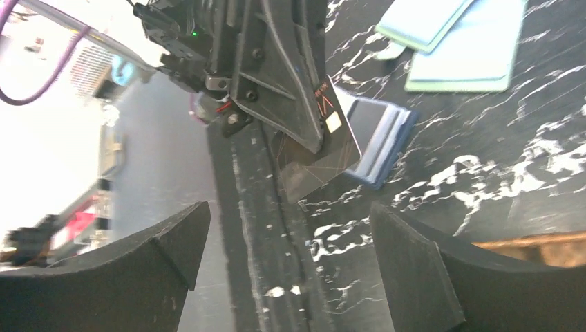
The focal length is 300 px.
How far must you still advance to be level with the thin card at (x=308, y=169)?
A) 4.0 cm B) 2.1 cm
A) 4.0 cm
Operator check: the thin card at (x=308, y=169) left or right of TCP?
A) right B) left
A) right
